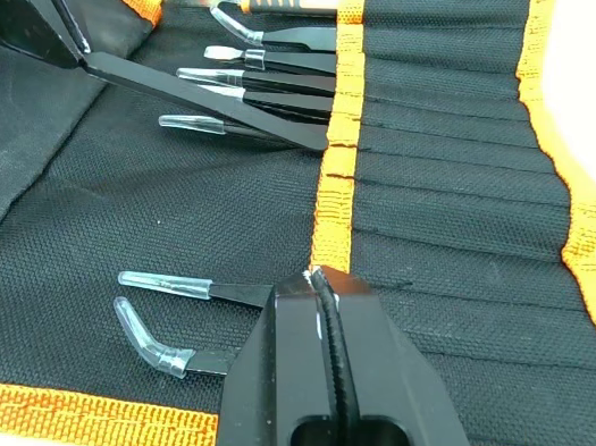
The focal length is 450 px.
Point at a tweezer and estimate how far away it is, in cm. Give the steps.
Pixel: (313, 85)
Endpoints: (177, 74), (334, 86)
Span in the image = sqrt((334 - 177)^2 + (86 - 74)^2) = 157 px
Physical span: about 6.0 cm
Depth = focal length * physical span / span in the image = 450 * 6.0 / 157 = 17.2 cm
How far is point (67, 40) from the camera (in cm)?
13.2
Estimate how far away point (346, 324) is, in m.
0.07
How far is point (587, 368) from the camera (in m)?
0.10
